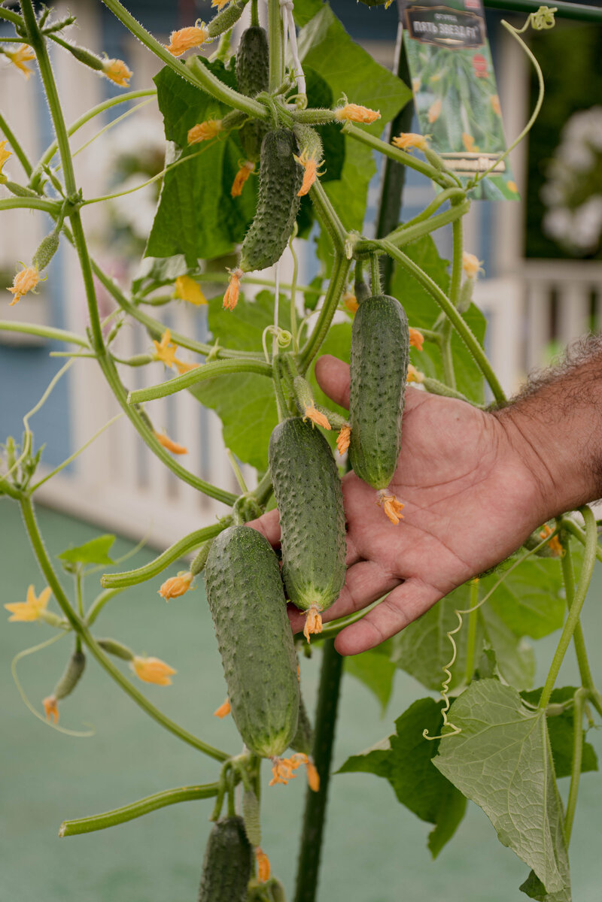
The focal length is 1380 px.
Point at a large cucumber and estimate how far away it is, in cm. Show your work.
Position in the image: (253, 637)
Edge pixels: (234, 526), (274, 755)
Size in the image = √((274 - 234)² + (755 - 526)²) = 232 px
Actual size ≈ 11.6 cm
Distance from the camera = focal length · actual size / size in the image = 1380 · 11.6 / 232 = 69.0 cm
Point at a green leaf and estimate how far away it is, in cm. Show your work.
Position in the image: (509, 775)
Edge pixels: (469, 686), (560, 888)
Size in the image = √((560 - 469)² + (888 - 686)²) = 222 px
Actual size ≈ 12.0 cm
Distance from the camera = focal length · actual size / size in the image = 1380 · 12.0 / 222 = 74.6 cm
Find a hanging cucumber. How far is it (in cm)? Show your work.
Position in the image: (378, 393)
Edge pixels: (380, 294), (387, 516)
Size in the image = √((387 - 380)² + (516 - 294)²) = 222 px
Actual size ≈ 11.7 cm
Distance from the camera = focal length · actual size / size in the image = 1380 · 11.7 / 222 = 72.7 cm
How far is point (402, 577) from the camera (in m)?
0.812
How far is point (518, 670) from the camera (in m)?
0.980
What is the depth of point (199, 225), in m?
0.858
